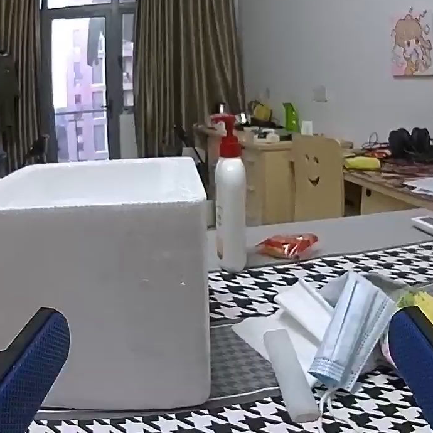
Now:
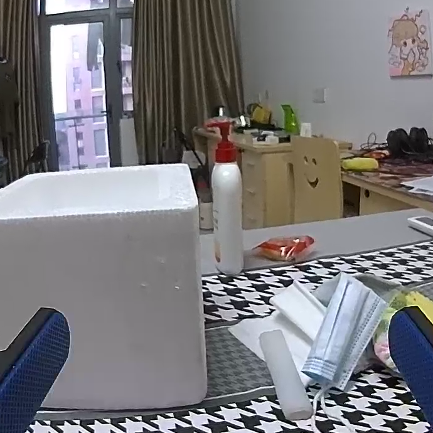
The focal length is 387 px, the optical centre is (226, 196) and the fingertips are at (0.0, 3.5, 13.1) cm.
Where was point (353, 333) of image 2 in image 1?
[361, 333]
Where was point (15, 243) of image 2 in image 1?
[18, 236]
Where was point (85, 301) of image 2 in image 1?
[86, 298]
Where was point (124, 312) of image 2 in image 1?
[128, 310]
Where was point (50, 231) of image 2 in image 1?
[50, 223]
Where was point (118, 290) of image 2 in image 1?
[123, 286]
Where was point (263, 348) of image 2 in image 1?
[268, 348]
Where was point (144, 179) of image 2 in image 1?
[147, 171]
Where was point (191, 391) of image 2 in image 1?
[194, 391]
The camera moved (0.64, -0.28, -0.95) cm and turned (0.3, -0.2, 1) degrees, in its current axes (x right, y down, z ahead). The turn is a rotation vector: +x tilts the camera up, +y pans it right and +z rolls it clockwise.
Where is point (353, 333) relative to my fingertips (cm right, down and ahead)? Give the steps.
Match in image 1: (361, 333)
Lens distortion: too large to triangulate
Depth by eye ~ 27.4 cm
Right of the camera ~ 9.8 cm
Down from the camera ~ 10.6 cm
From the fingertips = (right, down, depth) - fingertips = (9.8, 10.6, 27.4) - (0.0, 3.5, 13.1) = (9.8, 7.1, 14.3) cm
Between the fingers? no
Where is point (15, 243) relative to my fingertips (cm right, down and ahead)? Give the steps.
Match in image 1: (18, 236)
Lens distortion: too large to triangulate
Depth by eye ~ 21.6 cm
Right of the camera ~ -13.3 cm
Down from the camera ~ 2.9 cm
From the fingertips = (right, down, depth) - fingertips = (-13.3, 2.9, 21.6) - (0.0, 3.5, 13.1) = (-13.3, -0.6, 8.5) cm
Between the fingers? no
